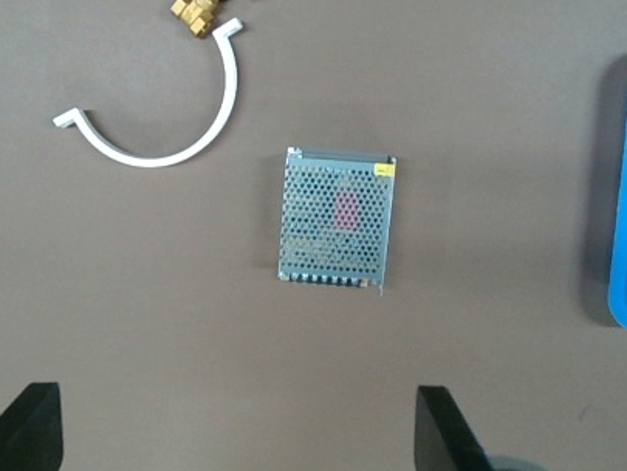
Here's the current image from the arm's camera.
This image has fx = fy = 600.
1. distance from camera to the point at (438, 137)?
roughly 22.7 inches
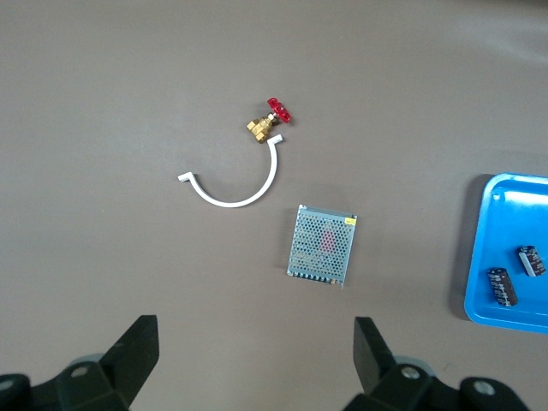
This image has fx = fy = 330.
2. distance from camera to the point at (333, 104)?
roughly 23.2 inches
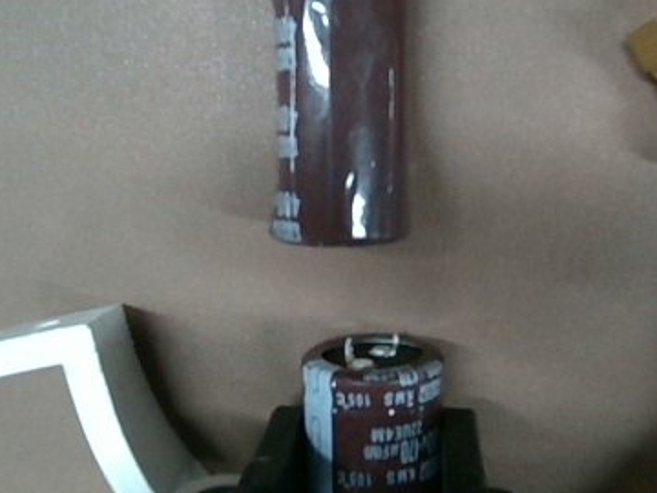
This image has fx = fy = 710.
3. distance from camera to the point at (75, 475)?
roughly 7.1 inches
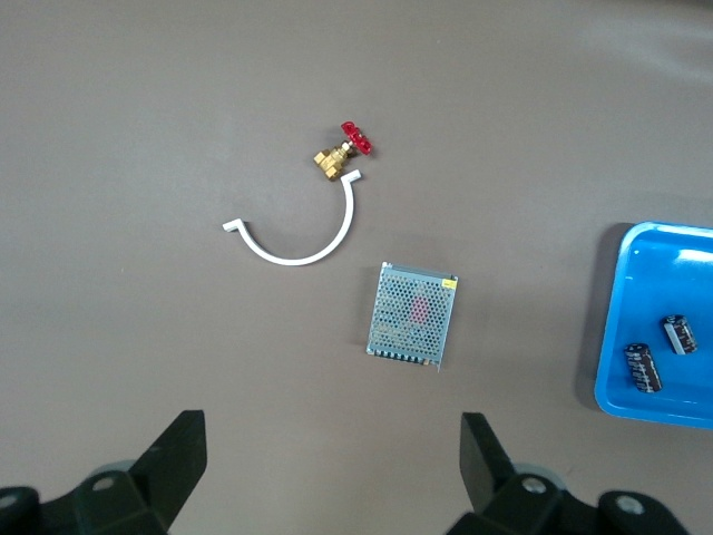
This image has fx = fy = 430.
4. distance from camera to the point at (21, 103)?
roughly 23.7 inches
